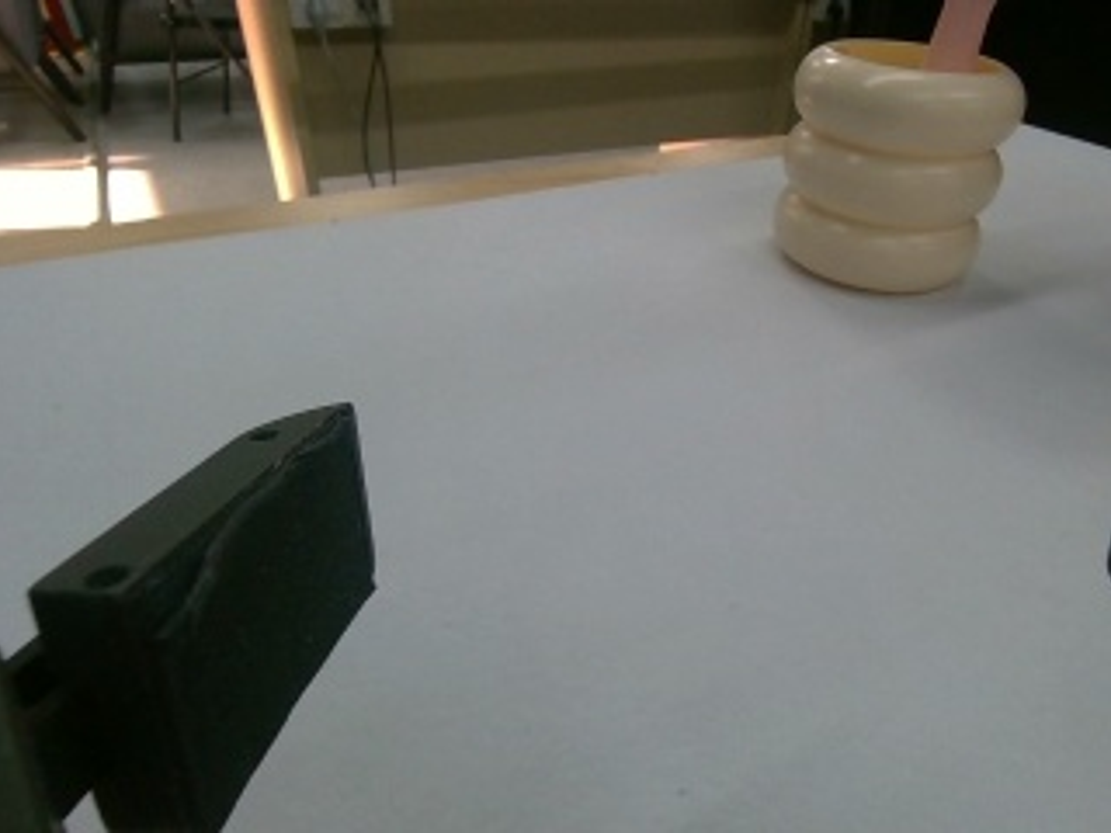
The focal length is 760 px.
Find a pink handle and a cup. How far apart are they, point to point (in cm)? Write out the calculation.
Pink handle: at (959, 32), depth ≈ 32.4 cm
Cup: at (890, 161), depth ≈ 32.7 cm
Offset across the image ≈ 6.3 cm
Depth offset = 32.7 - 32.4 = 0.3 cm
Total distance = √(offset across the image² + depth offset²) = √(6.3² + 0.3²) = 6.3 cm
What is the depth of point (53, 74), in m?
2.719
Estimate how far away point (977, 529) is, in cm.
23.2
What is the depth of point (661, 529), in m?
0.223
